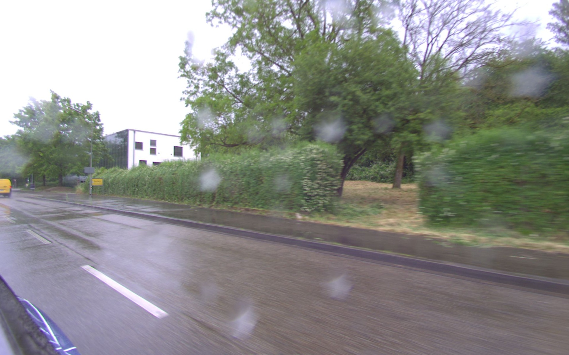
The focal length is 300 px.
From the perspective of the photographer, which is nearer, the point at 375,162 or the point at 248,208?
the point at 248,208

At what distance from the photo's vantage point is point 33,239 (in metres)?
8.25

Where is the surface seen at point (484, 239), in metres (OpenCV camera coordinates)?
(4.35, 1.30, 6.30)

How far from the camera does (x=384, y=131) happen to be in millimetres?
13233

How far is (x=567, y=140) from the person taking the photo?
6.27 metres

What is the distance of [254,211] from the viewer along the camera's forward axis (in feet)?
39.5

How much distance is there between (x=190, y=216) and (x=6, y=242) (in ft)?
28.8

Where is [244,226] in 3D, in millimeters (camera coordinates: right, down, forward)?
(-1510, 2067, 12569)

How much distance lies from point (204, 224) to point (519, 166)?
1249 centimetres

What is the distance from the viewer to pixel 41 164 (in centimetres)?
4747

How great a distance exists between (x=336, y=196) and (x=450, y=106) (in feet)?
23.0

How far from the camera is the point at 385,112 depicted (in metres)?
13.0

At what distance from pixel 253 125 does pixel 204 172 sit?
5.30 meters

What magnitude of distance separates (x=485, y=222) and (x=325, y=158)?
5.02 m

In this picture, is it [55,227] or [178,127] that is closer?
[55,227]

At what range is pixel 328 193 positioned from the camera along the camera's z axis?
34.4 feet

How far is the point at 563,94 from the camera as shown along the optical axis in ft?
98.8

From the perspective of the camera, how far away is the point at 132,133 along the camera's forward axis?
50.7 meters

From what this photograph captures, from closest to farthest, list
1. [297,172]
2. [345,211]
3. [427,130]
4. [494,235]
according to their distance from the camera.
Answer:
[494,235]
[297,172]
[345,211]
[427,130]

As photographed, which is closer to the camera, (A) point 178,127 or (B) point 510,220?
(B) point 510,220

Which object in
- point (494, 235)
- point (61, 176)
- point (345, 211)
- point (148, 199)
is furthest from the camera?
point (61, 176)

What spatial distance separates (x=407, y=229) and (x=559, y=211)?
3.39 m

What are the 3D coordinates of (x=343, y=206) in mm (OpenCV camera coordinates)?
(2553, 1153, 11912)
